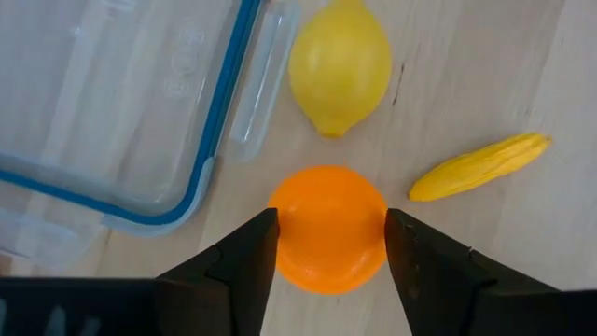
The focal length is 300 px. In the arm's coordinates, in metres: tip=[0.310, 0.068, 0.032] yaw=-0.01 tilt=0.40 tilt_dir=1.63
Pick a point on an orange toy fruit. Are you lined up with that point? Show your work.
Orange toy fruit: pixel (331, 229)
Going straight down, the gripper lands at: (329, 223)
Gap right in the image: about 0.000 m
Gap up in the image: about -0.002 m
Image right, in the arm's axes = (cos(yaw), sin(yaw)) = (cos(-0.01), sin(-0.01)) = (1.000, -0.010)
Image up, in the arm's axes = (-sin(yaw), cos(yaw)) = (0.010, 1.000)
Move = gap right * image right + gap up * image up = 0.000 * (1.000, -0.010) + (-0.002) * (0.010, 1.000) = (0.000, -0.002) m
New position = tip + move = (0.310, 0.068) + (0.000, -0.002) = (0.310, 0.066) m
Distance to move = sqrt(0.000^2 + (-0.002)^2) = 0.002 m
Lined up (within 0.02 m)? 0.002 < 0.02, so yes
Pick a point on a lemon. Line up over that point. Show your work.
Lemon: pixel (339, 65)
Going straight down, the gripper lands at: (329, 223)
Gap right in the image: about 0.003 m
Gap up in the image: about 0.057 m
Image right, in the arm's axes = (cos(yaw), sin(yaw)) = (cos(-0.01), sin(-0.01)) = (1.000, -0.010)
Image up, in the arm's axes = (-sin(yaw), cos(yaw)) = (0.010, 1.000)
Move = gap right * image right + gap up * image up = 0.003 * (1.000, -0.010) + 0.057 * (0.010, 1.000) = (0.004, 0.057) m
New position = tip + move = (0.310, 0.068) + (0.004, 0.057) = (0.314, 0.125) m
Distance to move = sqrt(0.004^2 + 0.057^2) = 0.057 m
Lined up before the move (within 0.02 m)? 0.057 >= 0.02, so no
